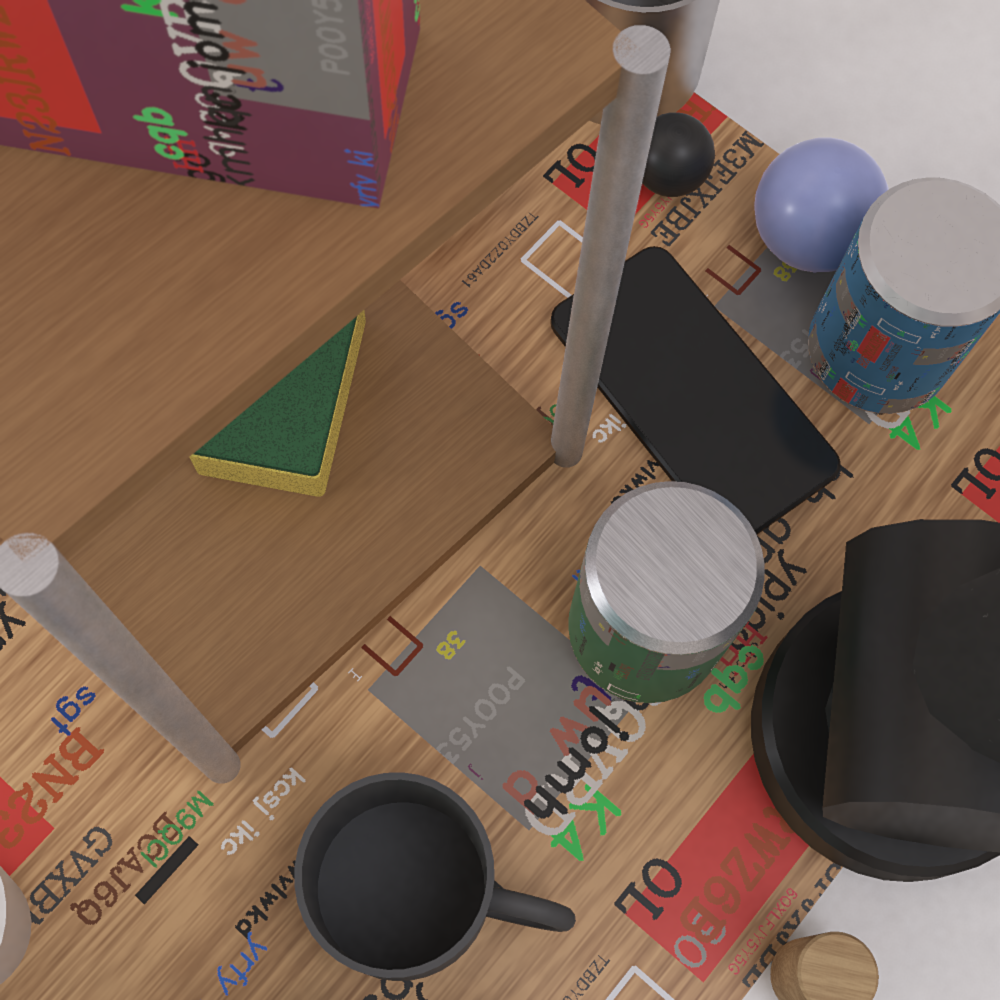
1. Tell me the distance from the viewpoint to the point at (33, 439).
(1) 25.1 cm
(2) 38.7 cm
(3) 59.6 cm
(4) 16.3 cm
2
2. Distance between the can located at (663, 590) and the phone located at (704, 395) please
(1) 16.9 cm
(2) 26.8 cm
1
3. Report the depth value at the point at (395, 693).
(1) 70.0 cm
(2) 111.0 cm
1
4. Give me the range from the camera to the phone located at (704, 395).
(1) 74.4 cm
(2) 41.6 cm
1
